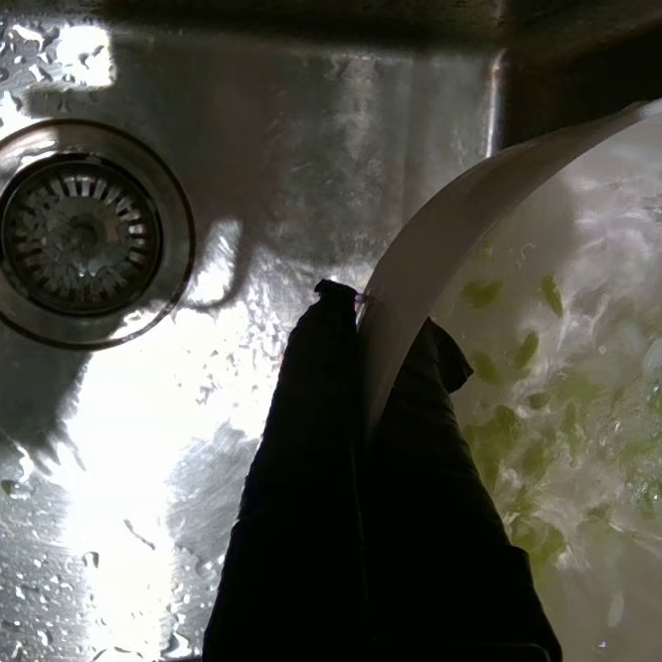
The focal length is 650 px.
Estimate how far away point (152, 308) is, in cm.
34.7
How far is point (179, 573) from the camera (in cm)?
39.8
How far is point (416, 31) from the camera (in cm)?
33.8
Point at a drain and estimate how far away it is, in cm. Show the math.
Pixel: (76, 222)
Edge pixels: (74, 121), (74, 346)
Size in the image = 346 − 121 = 225 px
True size ≈ 11.2 cm
Distance = focal length × true size ÷ size in the image = 650 × 11.2 ÷ 225 = 32.4 cm
